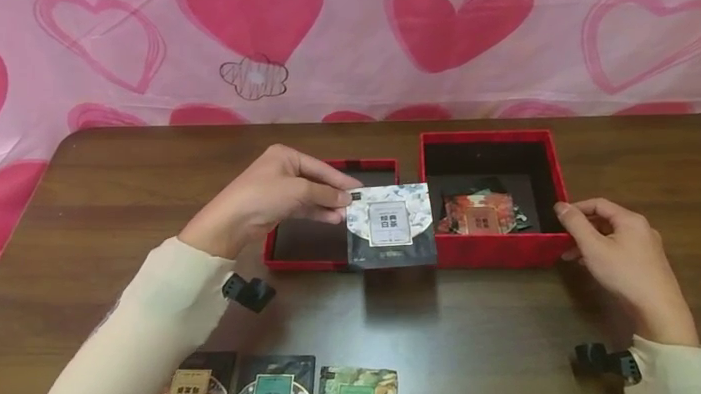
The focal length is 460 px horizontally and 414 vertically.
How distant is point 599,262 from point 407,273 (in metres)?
0.20

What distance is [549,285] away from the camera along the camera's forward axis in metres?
0.51

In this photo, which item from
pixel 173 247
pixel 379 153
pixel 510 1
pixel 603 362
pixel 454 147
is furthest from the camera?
pixel 379 153

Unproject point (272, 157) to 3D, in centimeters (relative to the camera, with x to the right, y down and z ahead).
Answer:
(-6.9, -3.8, 40.8)

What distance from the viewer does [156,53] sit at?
0.57m

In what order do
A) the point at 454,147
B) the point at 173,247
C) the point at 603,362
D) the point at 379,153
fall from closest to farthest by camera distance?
the point at 173,247 < the point at 603,362 < the point at 454,147 < the point at 379,153

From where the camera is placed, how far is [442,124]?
2.213 ft

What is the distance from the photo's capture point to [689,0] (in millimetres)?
455

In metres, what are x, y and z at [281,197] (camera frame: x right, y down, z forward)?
(-0.057, 0.000, 0.387)

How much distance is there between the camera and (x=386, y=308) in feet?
1.69

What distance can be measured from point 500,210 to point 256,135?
14.82 inches

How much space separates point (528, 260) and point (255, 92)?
0.41 m

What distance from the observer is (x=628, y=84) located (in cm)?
57.0

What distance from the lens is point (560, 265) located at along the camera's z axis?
1.704 ft

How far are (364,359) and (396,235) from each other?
0.17m

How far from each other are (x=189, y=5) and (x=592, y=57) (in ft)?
1.53

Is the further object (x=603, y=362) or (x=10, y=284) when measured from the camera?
(x=10, y=284)

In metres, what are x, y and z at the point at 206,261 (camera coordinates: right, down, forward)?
(-0.110, 0.055, 0.361)

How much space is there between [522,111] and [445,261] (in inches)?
11.34

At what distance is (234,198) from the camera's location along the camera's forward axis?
14.68 inches

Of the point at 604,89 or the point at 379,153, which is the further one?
the point at 379,153

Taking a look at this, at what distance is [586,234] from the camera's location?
417mm
